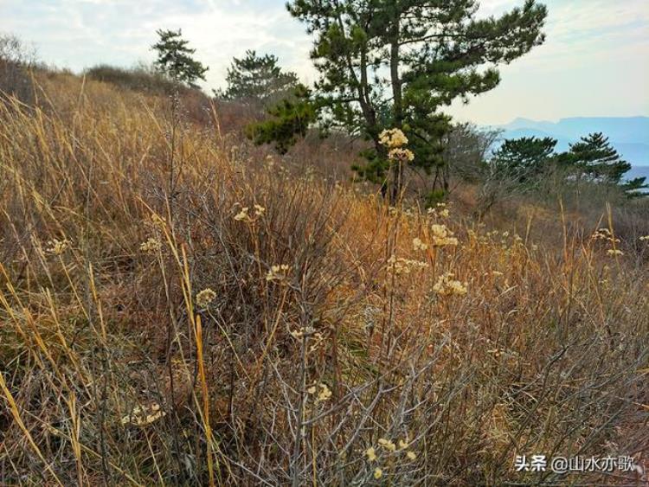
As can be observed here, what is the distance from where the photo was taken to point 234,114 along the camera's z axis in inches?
588

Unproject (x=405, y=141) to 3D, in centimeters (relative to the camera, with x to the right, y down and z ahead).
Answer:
(27, -35, 132)

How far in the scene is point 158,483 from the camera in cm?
103

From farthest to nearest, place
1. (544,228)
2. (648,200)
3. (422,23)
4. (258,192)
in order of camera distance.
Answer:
1. (648,200)
2. (422,23)
3. (544,228)
4. (258,192)

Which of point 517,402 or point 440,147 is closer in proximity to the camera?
point 517,402

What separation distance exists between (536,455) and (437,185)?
1235cm

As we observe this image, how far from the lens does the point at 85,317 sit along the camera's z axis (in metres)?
1.48

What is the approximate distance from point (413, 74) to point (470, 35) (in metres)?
1.47

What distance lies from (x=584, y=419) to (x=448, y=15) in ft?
27.7

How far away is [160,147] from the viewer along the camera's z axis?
262 cm

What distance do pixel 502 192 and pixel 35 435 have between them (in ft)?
40.8

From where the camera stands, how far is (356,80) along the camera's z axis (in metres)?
7.84

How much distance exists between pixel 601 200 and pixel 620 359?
1955cm

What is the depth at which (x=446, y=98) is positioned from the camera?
7098 mm

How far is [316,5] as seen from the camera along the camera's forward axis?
8.07m

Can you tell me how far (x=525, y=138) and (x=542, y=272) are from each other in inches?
926

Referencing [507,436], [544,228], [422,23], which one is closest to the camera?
[507,436]

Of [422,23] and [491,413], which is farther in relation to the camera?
[422,23]

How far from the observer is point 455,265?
6.88 ft

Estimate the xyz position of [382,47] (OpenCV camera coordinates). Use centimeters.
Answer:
(119, -406, 805)

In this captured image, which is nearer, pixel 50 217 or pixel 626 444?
pixel 626 444

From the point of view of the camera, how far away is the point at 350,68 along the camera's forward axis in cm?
782

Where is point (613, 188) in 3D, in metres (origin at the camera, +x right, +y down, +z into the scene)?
(14.99, -2.88, 20.23)
